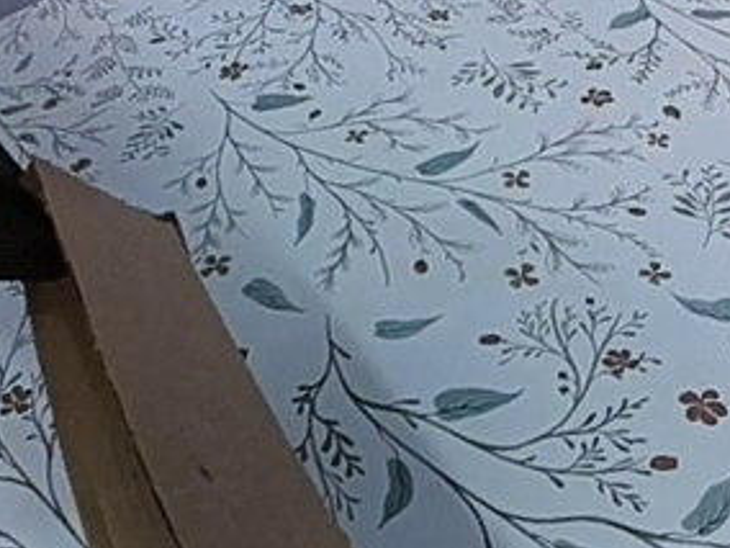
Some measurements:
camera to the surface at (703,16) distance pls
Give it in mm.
489
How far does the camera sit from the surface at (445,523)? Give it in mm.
278
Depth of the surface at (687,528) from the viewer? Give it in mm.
262
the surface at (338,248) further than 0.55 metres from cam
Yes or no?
No
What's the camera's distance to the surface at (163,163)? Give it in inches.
17.6
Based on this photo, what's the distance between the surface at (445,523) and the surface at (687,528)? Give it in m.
0.080
